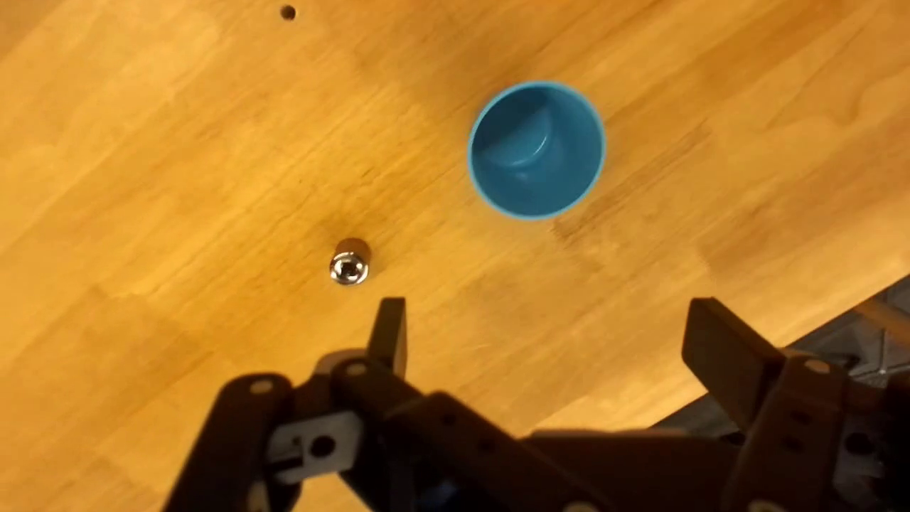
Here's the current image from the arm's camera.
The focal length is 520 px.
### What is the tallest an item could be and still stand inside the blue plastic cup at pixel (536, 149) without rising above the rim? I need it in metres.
0.079

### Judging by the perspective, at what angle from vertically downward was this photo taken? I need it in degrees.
23

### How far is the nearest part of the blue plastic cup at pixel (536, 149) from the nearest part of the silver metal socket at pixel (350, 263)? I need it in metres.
0.095

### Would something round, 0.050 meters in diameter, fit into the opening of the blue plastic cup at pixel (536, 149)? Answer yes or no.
yes

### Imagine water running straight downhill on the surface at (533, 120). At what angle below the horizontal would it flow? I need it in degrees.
5

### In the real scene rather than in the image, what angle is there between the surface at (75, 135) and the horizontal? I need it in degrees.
0

